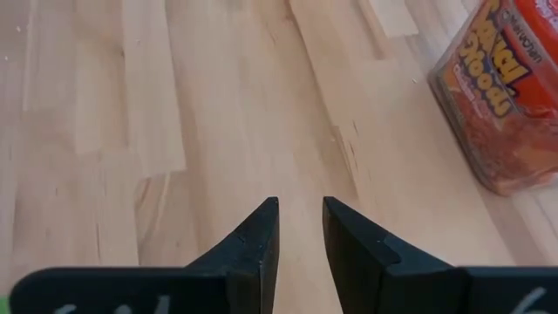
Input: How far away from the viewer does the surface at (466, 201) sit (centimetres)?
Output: Approximately 24.9 centimetres.
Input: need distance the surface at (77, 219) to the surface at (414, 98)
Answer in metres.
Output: roughly 0.324 metres
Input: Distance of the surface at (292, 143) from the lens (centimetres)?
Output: Somewhere near 25.8 centimetres.
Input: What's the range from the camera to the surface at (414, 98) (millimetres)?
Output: Maybe 284 millimetres.
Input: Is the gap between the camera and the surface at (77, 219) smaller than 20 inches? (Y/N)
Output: Y
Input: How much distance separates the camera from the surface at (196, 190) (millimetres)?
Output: 237 millimetres or so.
